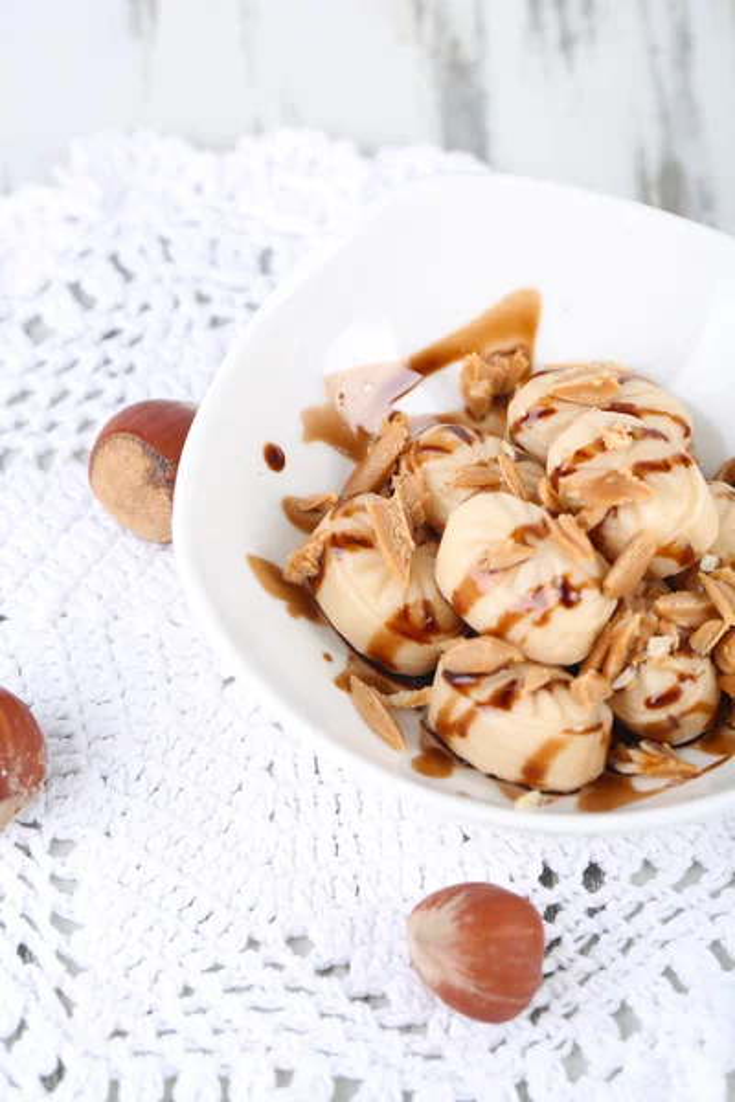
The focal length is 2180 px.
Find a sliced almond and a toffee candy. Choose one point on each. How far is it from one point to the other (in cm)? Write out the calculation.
Sliced almond: at (394, 535), depth ≈ 31.8 cm
Toffee candy: at (524, 577), depth ≈ 30.6 cm
Offset in the image plane ≈ 1.9 cm
Depth offset = 31.8 − 30.6 = 1.2 cm
Distance = √(offset in the image plane² + depth offset²) = √(1.9² + 1.2²) = 2.2 cm
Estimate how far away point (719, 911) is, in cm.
32.7
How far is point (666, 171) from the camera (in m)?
0.431
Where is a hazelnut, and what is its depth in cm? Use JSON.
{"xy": [478, 950], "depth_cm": 31.0}
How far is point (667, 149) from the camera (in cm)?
43.3
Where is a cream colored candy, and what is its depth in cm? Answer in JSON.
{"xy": [381, 594], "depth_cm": 31.7}
